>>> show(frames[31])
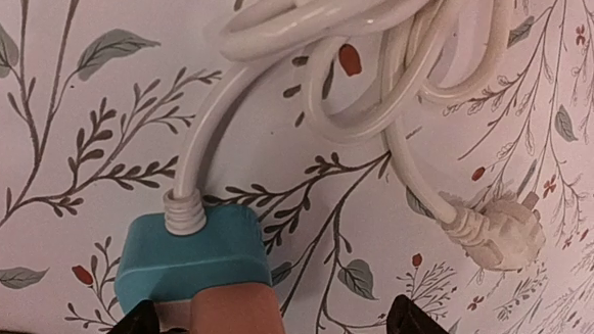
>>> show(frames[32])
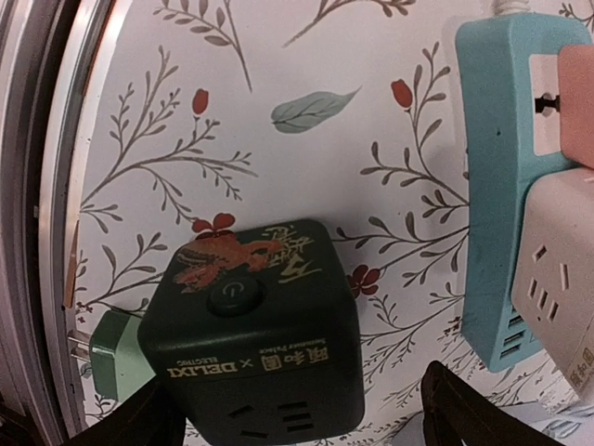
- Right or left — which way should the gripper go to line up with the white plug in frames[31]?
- Right.
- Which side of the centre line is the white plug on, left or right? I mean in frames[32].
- Right.
